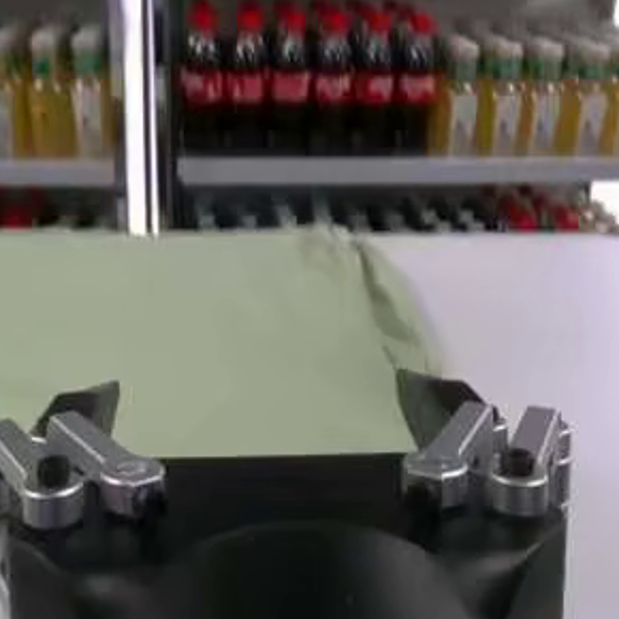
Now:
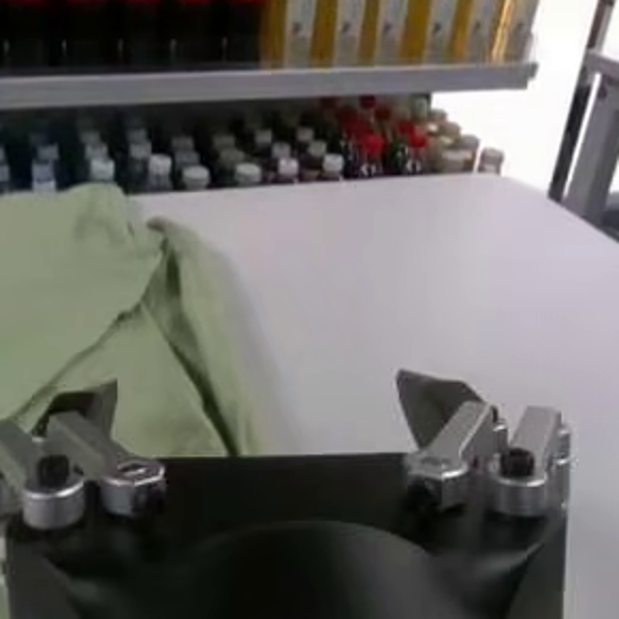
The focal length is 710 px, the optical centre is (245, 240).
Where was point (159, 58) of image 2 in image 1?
[345, 149]
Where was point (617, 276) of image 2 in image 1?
out of view
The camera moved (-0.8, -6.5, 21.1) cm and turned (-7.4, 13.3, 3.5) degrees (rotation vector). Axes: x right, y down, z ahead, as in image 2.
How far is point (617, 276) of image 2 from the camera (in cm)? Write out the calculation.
In image 1: out of view, so can't triangulate
Depth ≈ 40.0 cm
